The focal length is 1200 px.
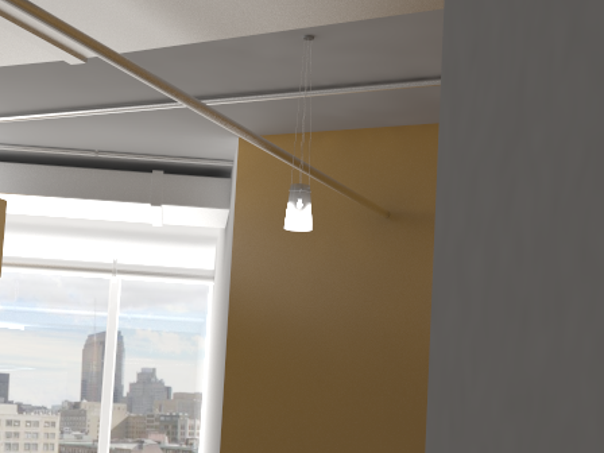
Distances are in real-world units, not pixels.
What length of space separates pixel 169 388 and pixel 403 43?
10.9 meters

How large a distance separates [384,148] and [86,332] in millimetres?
9240

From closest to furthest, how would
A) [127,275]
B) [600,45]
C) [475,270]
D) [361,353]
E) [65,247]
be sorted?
[600,45]
[475,270]
[361,353]
[127,275]
[65,247]

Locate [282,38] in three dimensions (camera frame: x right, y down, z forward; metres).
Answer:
(-0.13, -1.19, 7.69)

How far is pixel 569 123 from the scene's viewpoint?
1211 mm

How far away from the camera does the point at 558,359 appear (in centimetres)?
118

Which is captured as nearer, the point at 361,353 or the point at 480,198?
the point at 480,198

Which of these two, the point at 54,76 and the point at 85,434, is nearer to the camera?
the point at 54,76

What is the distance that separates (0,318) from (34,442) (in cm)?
191

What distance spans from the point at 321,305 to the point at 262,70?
6.94ft

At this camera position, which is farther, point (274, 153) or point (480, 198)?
point (274, 153)

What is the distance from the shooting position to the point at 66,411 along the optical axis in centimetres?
1743

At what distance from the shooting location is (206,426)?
14.1m

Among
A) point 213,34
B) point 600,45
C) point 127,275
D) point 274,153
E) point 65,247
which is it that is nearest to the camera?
point 600,45

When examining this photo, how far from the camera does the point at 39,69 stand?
28.1ft

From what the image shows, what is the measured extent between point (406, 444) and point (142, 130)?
342 cm

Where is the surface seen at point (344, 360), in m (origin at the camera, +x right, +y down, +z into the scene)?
(0.33, 1.05, 9.36)

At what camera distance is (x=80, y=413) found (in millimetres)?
17449

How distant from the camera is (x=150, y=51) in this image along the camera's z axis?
8065mm

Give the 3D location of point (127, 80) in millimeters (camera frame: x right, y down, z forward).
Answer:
(-1265, -1053, 8713)

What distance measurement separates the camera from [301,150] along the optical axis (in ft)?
32.4

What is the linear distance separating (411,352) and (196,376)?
9009mm

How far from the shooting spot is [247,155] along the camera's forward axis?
10.1 metres
